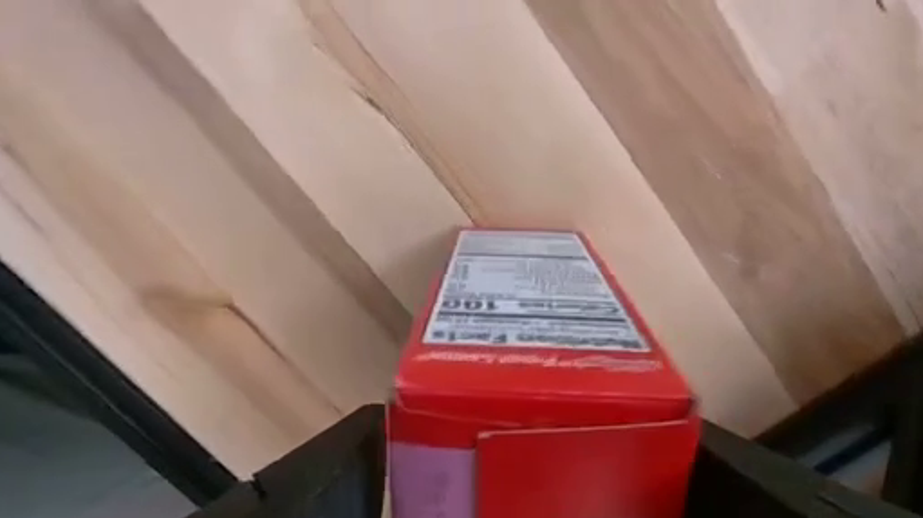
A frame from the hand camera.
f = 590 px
* **end effector tip to the red box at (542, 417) distance:** 29 mm
